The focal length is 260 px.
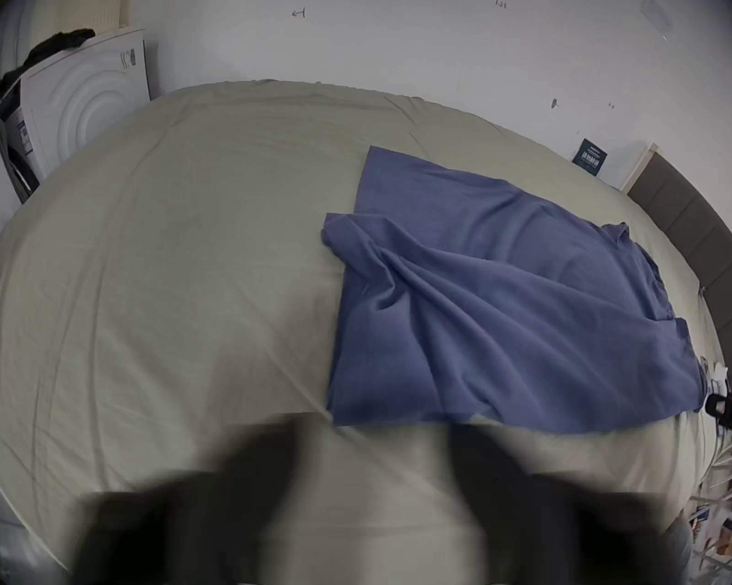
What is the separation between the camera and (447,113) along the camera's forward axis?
0.609m

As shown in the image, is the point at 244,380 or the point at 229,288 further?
the point at 229,288

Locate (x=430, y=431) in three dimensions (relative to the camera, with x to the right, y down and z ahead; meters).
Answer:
(0.037, 0.080, 0.133)

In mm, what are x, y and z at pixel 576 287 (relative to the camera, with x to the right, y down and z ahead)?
(239, -8, 234)

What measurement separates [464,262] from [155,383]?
0.805ft

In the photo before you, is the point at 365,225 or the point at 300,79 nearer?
the point at 365,225

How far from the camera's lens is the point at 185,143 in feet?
0.985

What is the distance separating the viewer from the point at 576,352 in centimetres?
17.3

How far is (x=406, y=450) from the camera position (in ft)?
0.423

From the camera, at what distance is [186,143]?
0.981 ft

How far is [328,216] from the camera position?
0.761 ft

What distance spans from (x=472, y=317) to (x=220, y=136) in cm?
42.3

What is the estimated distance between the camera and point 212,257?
7.37 inches

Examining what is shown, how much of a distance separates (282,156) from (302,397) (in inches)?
11.18

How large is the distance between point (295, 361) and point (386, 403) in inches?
2.40

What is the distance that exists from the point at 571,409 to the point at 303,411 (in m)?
0.202

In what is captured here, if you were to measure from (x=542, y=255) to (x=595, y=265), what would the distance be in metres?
0.119

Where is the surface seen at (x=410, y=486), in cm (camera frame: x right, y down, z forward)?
(2.4, 11.0, 11.9)

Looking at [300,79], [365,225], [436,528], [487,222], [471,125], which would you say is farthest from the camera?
[300,79]

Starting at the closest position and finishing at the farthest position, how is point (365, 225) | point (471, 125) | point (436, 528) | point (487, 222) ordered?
point (436, 528), point (365, 225), point (487, 222), point (471, 125)

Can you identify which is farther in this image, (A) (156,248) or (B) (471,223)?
(B) (471,223)

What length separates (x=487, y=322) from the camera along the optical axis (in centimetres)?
17.7

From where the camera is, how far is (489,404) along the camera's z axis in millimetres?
147
